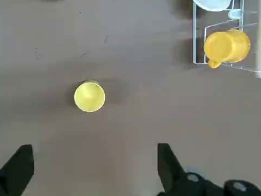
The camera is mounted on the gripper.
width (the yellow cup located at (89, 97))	7.9 cm
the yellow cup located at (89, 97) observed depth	55.9 cm
